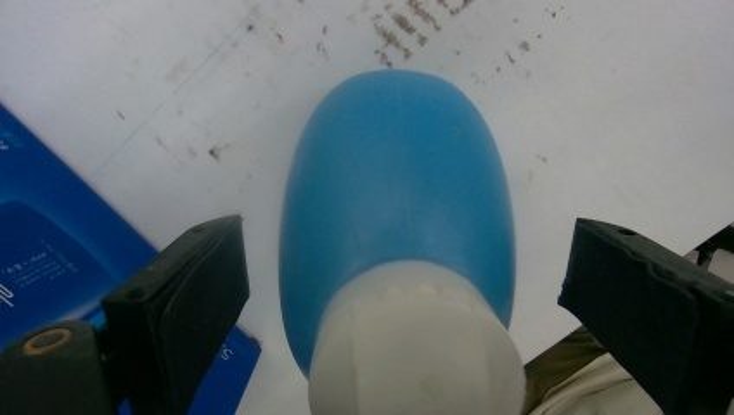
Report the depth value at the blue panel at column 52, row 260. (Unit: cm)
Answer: 18.0 cm or so.
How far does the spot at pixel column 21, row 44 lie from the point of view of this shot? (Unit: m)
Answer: I'd say 0.212 m.
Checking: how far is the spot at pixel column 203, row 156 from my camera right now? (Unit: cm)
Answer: Looks like 23.1 cm.
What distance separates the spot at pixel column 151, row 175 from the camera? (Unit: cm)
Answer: About 23.4 cm.
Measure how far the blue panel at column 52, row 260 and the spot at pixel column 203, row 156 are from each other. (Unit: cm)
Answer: roughly 9.2 cm
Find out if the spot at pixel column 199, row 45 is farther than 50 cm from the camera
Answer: No.
